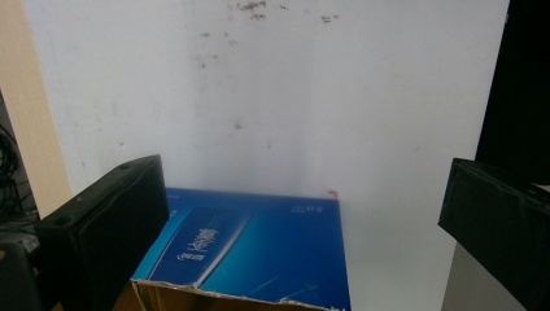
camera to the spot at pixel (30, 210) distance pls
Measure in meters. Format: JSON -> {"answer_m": 1.247}
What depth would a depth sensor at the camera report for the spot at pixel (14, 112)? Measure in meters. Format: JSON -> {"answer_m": 0.384}
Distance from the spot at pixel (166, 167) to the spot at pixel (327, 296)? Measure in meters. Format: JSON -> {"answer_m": 0.250}
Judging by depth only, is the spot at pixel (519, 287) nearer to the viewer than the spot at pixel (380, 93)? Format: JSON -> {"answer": true}
